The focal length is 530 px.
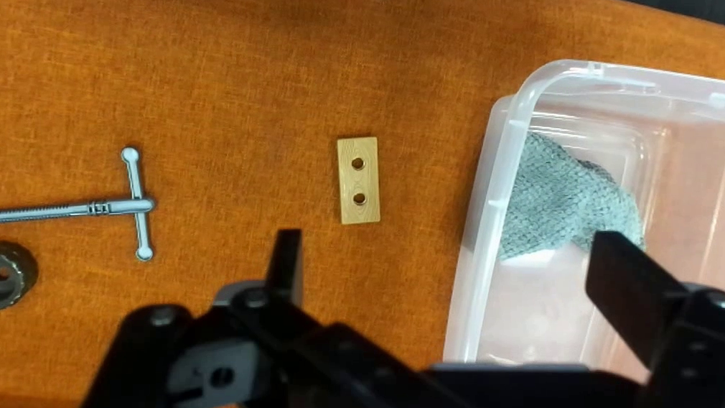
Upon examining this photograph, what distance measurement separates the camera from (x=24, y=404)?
55.1 centimetres

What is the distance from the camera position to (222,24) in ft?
1.639

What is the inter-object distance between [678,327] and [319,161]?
0.455 m

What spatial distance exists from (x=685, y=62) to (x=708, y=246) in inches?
8.15

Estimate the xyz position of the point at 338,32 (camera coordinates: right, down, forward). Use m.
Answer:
(-0.024, -0.169, 0.513)

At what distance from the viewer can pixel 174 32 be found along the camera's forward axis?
1.625ft

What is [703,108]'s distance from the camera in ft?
1.533

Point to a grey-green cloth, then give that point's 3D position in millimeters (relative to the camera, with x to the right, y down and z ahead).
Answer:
(555, 194), at (188, -10, 519)

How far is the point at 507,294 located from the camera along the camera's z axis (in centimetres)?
59.9

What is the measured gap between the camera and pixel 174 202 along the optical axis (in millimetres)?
528

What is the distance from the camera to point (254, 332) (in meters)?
0.106

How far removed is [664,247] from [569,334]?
14.1 cm

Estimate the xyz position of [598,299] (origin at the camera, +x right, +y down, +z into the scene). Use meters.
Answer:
(0.070, 0.028, 0.159)

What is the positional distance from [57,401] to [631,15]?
2.417 ft

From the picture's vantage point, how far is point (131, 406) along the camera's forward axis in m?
0.084

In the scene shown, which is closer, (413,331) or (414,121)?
(414,121)

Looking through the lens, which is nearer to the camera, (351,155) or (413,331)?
(351,155)
